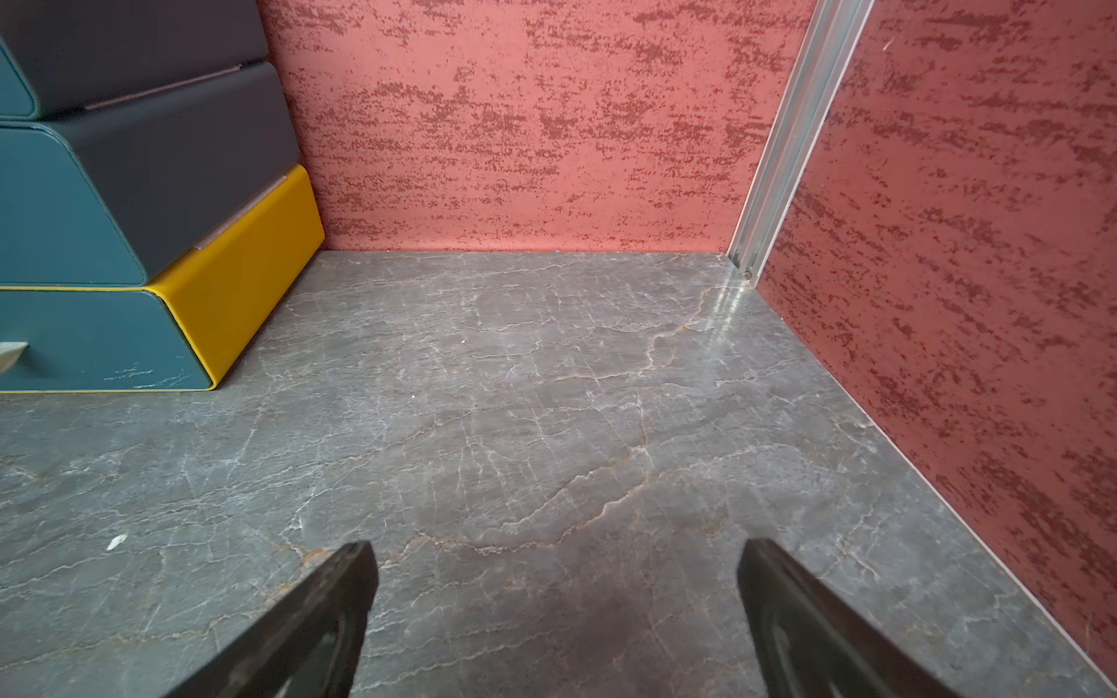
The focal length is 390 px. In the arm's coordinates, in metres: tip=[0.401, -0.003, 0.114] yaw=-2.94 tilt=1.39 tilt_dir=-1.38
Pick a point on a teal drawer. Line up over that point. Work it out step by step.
Teal drawer: pixel (106, 340)
Spot straight below the gripper: (541, 697)
Offset right in the image ≈ -0.257 m
Offset up in the image ≈ 0.134 m
Image right, in the arm's axes = (cos(yaw), sin(yaw)) = (cos(-2.94), sin(-2.94)) = (-0.980, -0.200)
Image up, in the arm's axes = (-sin(yaw), cos(yaw)) = (0.200, -0.980)
Move = offset right × image right + offset up × image up = -0.257 × (-0.980, -0.200) + 0.134 × (0.200, -0.980) = (0.279, -0.080) m
Goal = tip + move = (0.401, -0.003) + (0.279, -0.080) = (0.680, -0.083) m
Length of the move = √(0.279² + (-0.080)²) = 0.290 m
Lined up before moving (within 0.02 m)? 0.290 ≥ 0.02, so no
